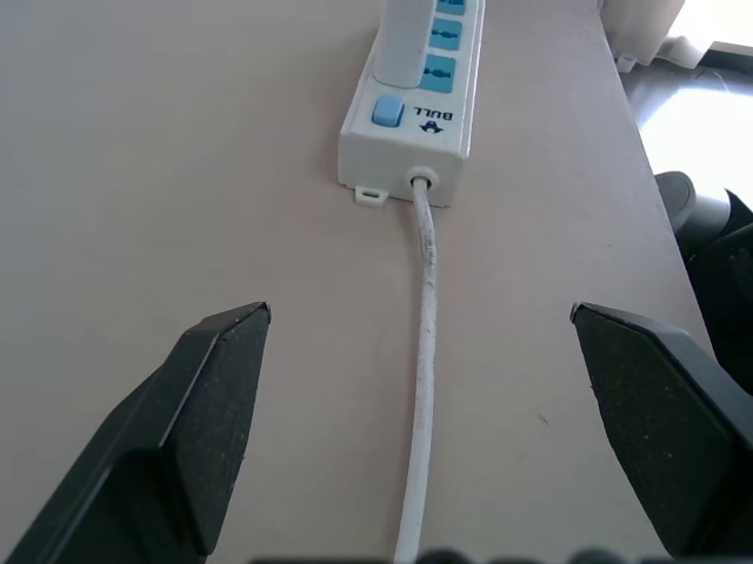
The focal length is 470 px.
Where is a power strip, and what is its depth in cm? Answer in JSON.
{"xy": [401, 134], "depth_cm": 20.2}
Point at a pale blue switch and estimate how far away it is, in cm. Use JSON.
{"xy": [391, 106], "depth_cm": 20.7}
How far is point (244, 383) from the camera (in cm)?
8.7
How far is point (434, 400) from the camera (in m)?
0.169
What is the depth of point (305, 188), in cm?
22.6
